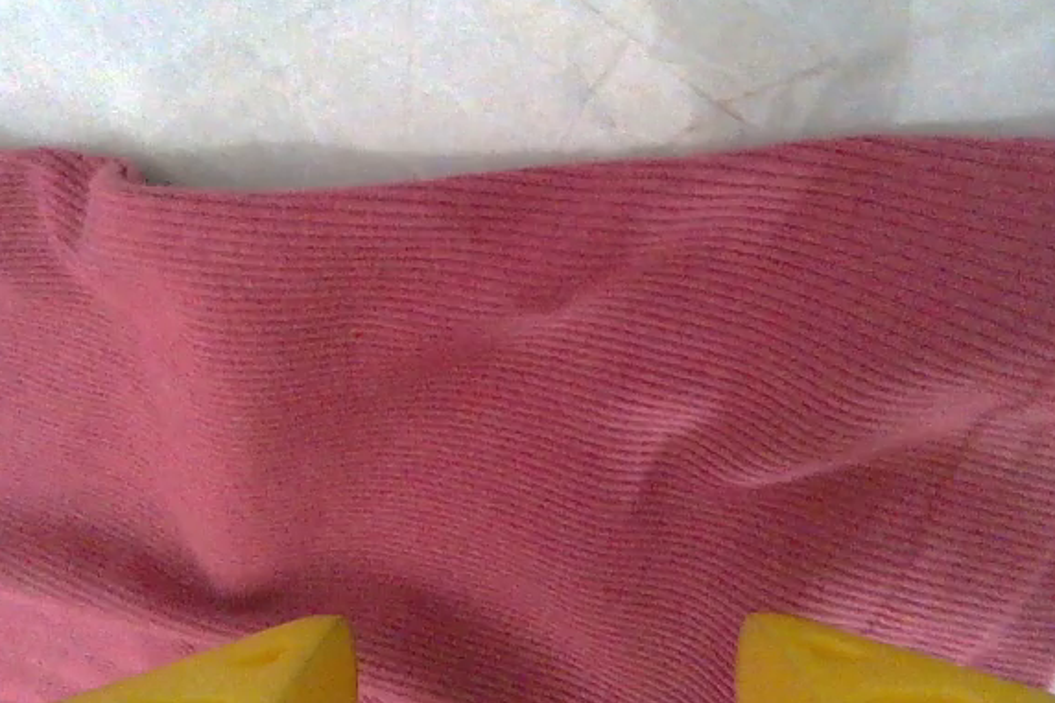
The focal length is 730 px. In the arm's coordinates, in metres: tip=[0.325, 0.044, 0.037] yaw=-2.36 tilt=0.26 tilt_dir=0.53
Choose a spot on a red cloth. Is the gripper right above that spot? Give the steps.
Red cloth: pixel (541, 416)
Where the gripper would land: (578, 552)
Offset right in the picture ≈ -0.006 m
Offset up in the picture ≈ 0.022 m
Picture right, in the arm's axes = (cos(yaw), sin(yaw)) = (cos(-2.36), sin(-2.36)) = (-0.710, -0.704)
Picture up, in the arm's axes = (-sin(yaw), cos(yaw)) = (0.704, -0.710)
Move = offset right × picture right + offset up × picture up = -0.006 × (-0.710, -0.704) + 0.022 × (0.704, -0.710) = (0.020, -0.011) m
Target = tip + move = (0.325, 0.044) + (0.020, -0.011) = (0.345, 0.033) m
Length of the move = √(0.020² + (-0.011)²) = 0.023 m
Lined up (within 0.02 m)? 0.023 ≥ 0.02, so no
